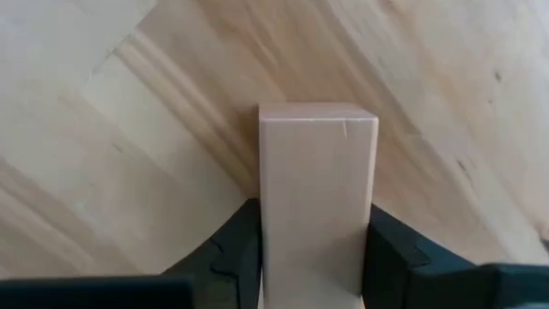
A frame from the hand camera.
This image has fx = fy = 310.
1. dist the light wood block at (316, 207) to the spot at (52, 210), in millimeters? Answer in a sentence.
My estimate is 99 mm.
2. Estimate the camera's range to the light wood block at (316, 207). I need it in millimeters. Tell me briefly.
Somewhere near 83 mm.
3. distance camera the spot at (122, 194)
I need it in millimeters. Tell me briefly.
Estimated at 114 mm.
4. Using depth, how far is the spot at (122, 194) from the spot at (441, 89), in millimeters? Tell me briefly.
Approximately 124 mm.
